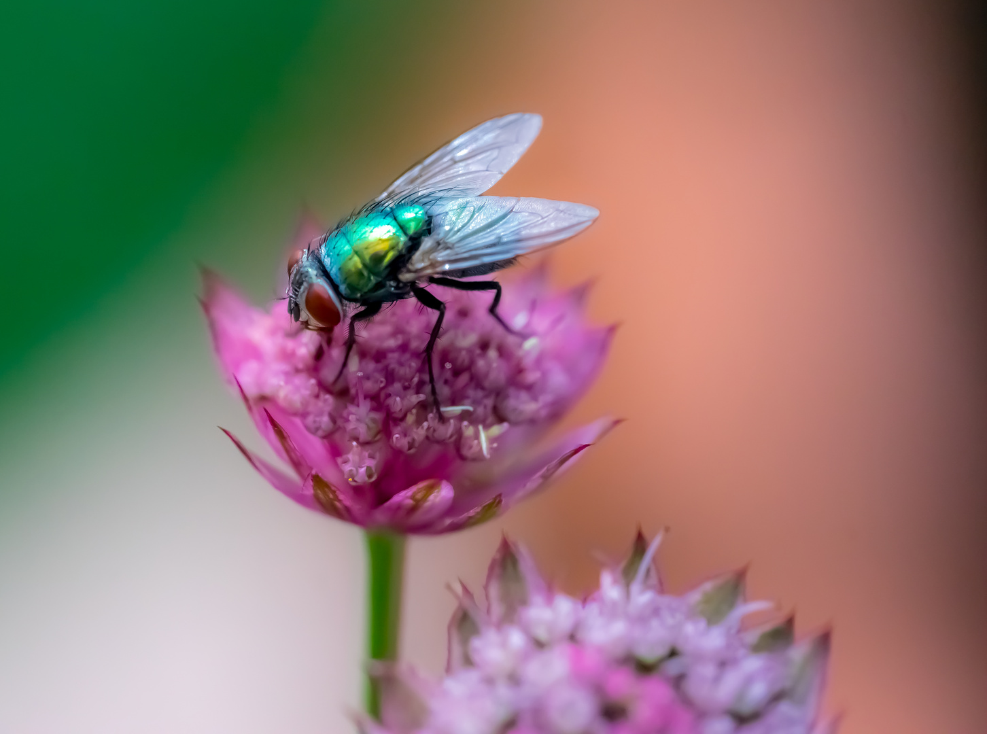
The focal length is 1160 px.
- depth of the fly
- 39mm.
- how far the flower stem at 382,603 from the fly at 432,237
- 12mm.
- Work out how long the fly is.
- 10mm.
